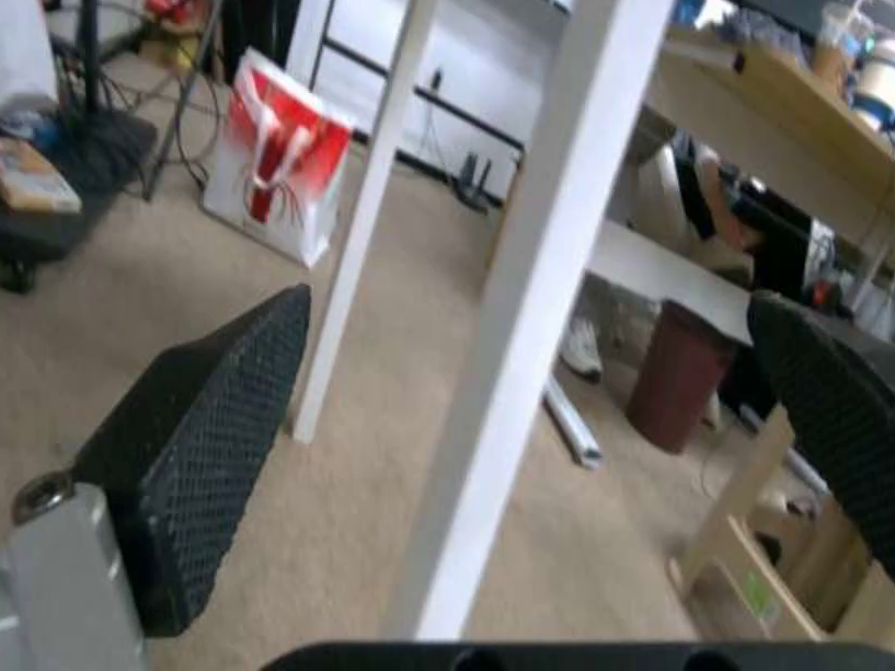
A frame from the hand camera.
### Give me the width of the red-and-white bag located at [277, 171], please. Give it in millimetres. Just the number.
302

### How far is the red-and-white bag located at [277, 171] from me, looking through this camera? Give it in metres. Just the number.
1.302

